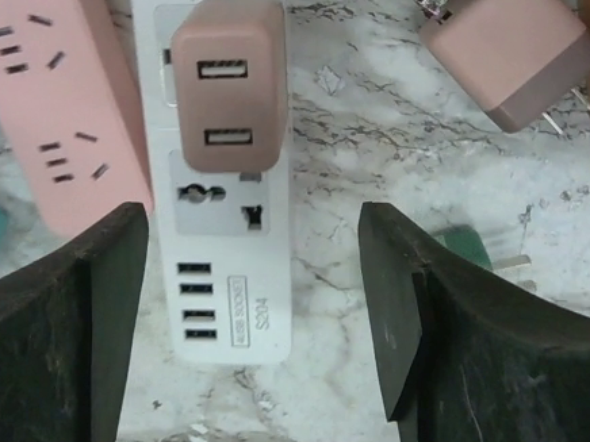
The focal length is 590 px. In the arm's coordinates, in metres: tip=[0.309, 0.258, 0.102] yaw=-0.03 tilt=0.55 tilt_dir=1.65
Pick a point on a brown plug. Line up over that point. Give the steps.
Brown plug: at (229, 91)
Where the gripper would land: (276, 118)
Offset right in the picture ≈ -0.006 m
Offset up in the picture ≈ 0.031 m
Picture right, in the arm's axes = (cos(yaw), sin(yaw)) = (cos(-0.03), sin(-0.03)) = (1.000, -0.030)
Picture up, in the arm's axes = (-sin(yaw), cos(yaw)) = (0.030, 1.000)
Move = offset right × picture right + offset up × picture up = -0.006 × (1.000, -0.030) + 0.031 × (0.030, 1.000) = (-0.005, 0.031) m
Target = tip + move = (0.309, 0.258) + (-0.005, 0.031) = (0.304, 0.289) m
Distance to move = √((-0.005)² + 0.031²) = 0.031 m
Already lined up (within 0.02 m)? 0.031 ≥ 0.02, so no
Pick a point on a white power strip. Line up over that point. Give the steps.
White power strip: at (225, 219)
Where the gripper would land: (276, 118)
Offset right in the picture ≈ -0.017 m
Offset up in the picture ≈ -0.030 m
Picture right, in the arm's axes = (cos(yaw), sin(yaw)) = (cos(-0.03), sin(-0.03)) = (1.000, -0.030)
Picture up, in the arm's axes = (-sin(yaw), cos(yaw)) = (0.030, 1.000)
Move = offset right × picture right + offset up × picture up = -0.017 × (1.000, -0.030) + (-0.030) × (0.030, 1.000) = (-0.018, -0.029) m
Target = tip + move = (0.309, 0.258) + (-0.018, -0.029) = (0.291, 0.229) m
Distance to move = √((-0.018)² + (-0.029)²) = 0.034 m
Already lined up (within 0.02 m)? 0.034 ≥ 0.02, so no
